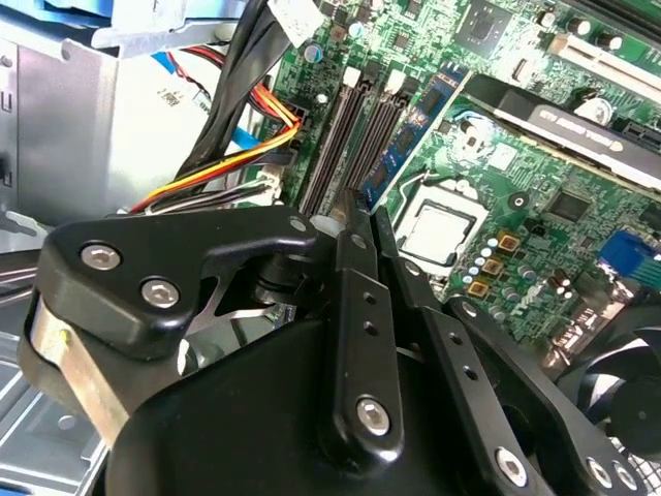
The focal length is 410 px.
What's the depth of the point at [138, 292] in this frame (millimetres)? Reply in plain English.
The distance between the lens and the point at [138, 292] is 71 mm.
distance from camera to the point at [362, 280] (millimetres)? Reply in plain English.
From where the picture was taken, the point at [362, 280] is about 102 mm away.
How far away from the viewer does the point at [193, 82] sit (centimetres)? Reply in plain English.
From the lens, the point at [193, 82] is about 17.8 cm away.
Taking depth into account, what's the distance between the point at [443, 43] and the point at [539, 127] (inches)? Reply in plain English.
The point at [539, 127] lies at a distance from the point at [443, 43] of about 3.1 in.
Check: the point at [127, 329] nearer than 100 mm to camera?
Yes.
